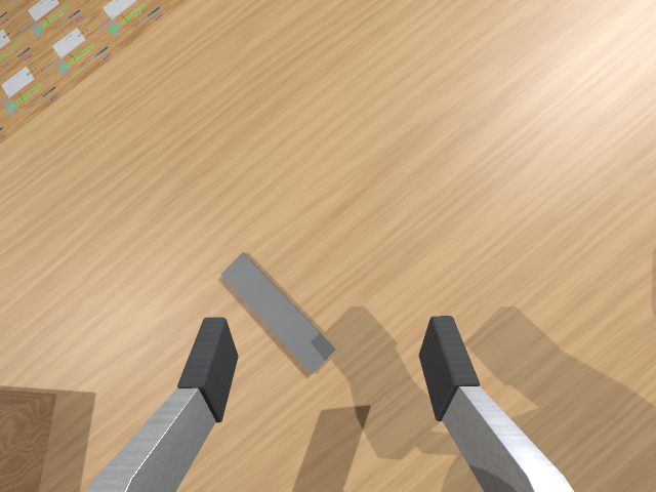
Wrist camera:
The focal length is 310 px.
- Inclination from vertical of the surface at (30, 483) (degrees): 0
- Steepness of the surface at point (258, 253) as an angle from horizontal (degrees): 0
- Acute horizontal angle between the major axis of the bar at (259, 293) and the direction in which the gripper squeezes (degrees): 45
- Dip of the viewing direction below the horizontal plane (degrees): 76
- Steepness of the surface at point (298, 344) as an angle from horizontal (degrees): 0
